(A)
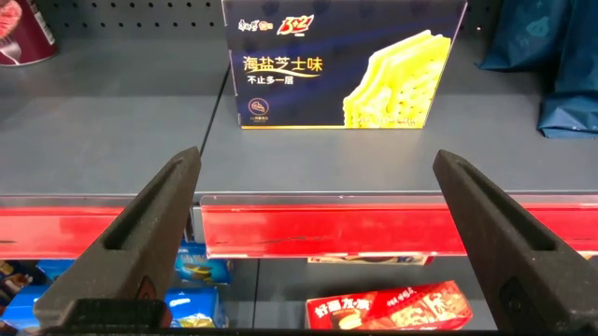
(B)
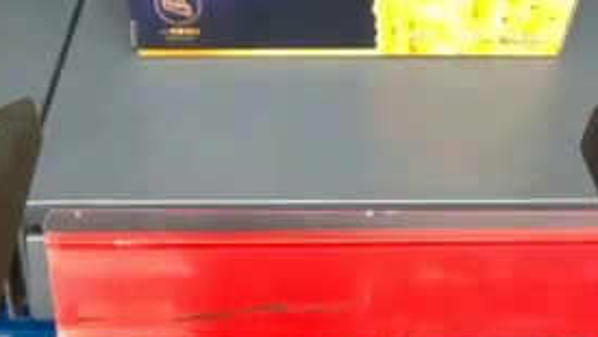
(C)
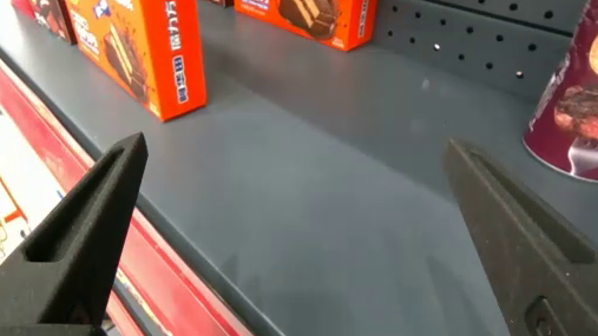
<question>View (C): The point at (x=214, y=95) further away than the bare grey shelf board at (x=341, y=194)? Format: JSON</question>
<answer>{"result": true}</answer>
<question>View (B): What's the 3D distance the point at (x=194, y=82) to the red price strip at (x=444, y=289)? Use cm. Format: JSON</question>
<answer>{"result_cm": 11.8}</answer>
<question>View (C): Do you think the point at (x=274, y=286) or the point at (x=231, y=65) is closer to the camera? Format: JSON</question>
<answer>{"result": "point at (x=274, y=286)"}</answer>
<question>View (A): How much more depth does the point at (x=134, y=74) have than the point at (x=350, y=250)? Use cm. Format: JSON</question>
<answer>{"result_cm": 11.1}</answer>
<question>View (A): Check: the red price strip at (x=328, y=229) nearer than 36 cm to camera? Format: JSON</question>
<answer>{"result": true}</answer>
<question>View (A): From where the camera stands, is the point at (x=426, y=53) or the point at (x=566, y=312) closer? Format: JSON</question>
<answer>{"result": "point at (x=566, y=312)"}</answer>
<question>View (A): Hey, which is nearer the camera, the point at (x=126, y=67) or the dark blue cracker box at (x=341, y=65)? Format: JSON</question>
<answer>{"result": "dark blue cracker box at (x=341, y=65)"}</answer>
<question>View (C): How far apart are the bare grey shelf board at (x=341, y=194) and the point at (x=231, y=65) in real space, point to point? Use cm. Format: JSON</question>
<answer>{"result_cm": 19.5}</answer>
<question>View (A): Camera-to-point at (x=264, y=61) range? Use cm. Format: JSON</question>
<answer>{"result_cm": 23.8}</answer>
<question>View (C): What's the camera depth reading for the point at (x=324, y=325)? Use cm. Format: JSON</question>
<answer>{"result_cm": 20.7}</answer>
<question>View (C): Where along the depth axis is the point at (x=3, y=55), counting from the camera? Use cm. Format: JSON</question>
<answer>{"result_cm": 38.8}</answer>
